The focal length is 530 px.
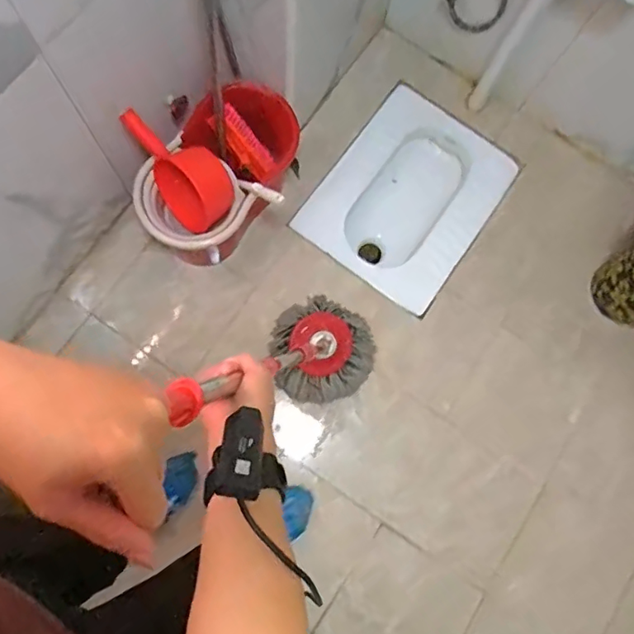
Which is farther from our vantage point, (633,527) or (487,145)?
(487,145)

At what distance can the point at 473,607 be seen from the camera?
4.002 feet

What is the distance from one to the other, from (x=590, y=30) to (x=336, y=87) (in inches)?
24.78

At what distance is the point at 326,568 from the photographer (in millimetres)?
1232

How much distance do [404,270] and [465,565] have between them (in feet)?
2.456

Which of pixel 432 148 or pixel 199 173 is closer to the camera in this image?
pixel 199 173

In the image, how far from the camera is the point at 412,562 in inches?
48.24

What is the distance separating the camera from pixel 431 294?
4.583 ft

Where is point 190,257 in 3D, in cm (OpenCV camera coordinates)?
(-31.8, -15.0, 132.2)

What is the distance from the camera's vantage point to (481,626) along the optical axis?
4.016 feet

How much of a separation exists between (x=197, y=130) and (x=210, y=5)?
0.282 metres

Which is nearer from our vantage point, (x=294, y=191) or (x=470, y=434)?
(x=470, y=434)

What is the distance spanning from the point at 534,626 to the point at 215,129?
1391 millimetres

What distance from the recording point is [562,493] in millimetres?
1290

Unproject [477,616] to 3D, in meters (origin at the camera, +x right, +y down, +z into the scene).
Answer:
(0.373, 0.696, 1.224)

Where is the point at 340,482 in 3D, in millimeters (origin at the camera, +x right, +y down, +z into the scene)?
(56, 397, 1262)

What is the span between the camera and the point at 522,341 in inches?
51.73

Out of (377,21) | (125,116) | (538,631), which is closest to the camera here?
(125,116)

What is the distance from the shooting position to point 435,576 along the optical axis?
121.7 centimetres

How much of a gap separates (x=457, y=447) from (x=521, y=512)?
20.8 cm

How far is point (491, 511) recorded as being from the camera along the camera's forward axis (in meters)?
1.232

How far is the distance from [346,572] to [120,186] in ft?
3.441

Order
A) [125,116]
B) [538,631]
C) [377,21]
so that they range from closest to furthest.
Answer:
[125,116] → [538,631] → [377,21]
